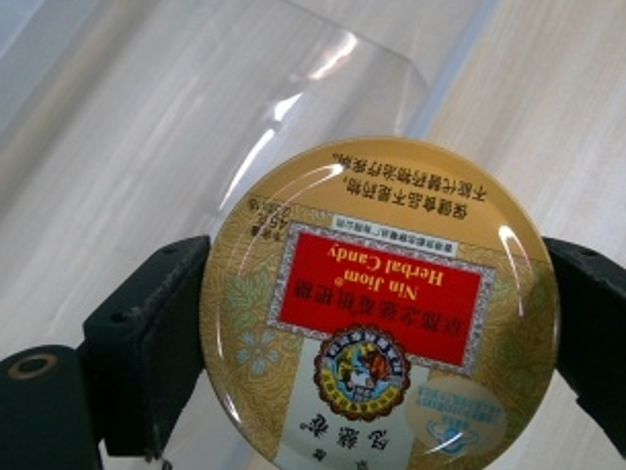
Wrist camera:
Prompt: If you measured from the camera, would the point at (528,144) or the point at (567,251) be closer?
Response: the point at (567,251)

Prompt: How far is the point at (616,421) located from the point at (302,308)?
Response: 2.2 in

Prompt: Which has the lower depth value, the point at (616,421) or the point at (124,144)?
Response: the point at (616,421)

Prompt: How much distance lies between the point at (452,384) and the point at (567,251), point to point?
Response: 1.5 in

